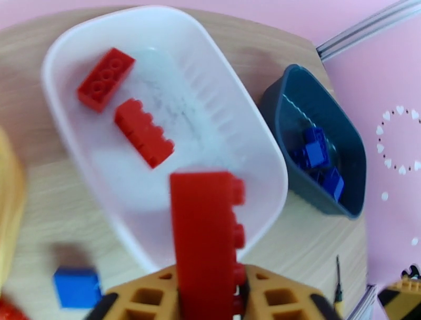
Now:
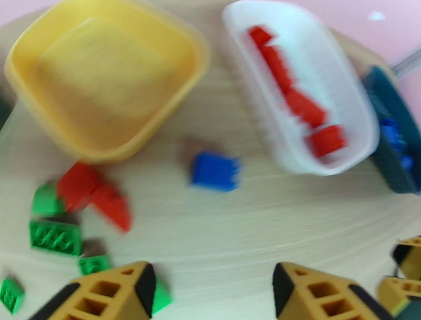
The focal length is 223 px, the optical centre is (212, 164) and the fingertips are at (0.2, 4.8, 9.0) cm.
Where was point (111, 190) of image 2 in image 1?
[10, 308]
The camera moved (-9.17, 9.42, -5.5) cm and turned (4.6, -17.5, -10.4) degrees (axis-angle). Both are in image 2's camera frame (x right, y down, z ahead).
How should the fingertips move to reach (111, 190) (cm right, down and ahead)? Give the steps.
Same point in image 1: (10, 308)
Lens distortion: too large to triangulate
Depth: about 19.3 cm
Right of the camera: about -9.5 cm
Down from the camera: about 2.4 cm
From the fingertips = (right, down, depth) - fingertips = (-9.5, 2.4, 19.3) - (0.2, 4.8, 9.0) = (-9.7, -2.4, 10.3) cm
Between the fingers? no
